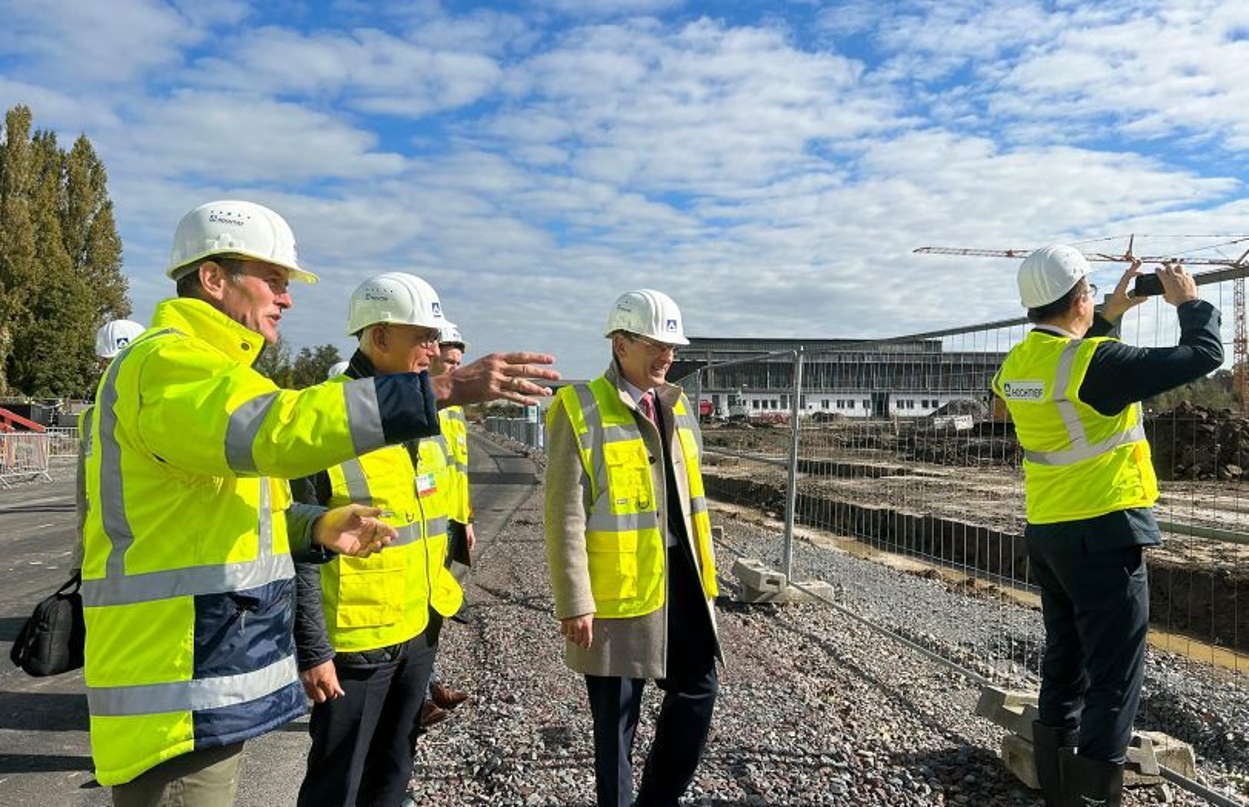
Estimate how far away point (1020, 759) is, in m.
3.80
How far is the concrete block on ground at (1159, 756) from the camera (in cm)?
366.0
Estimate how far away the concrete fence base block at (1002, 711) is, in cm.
407.8
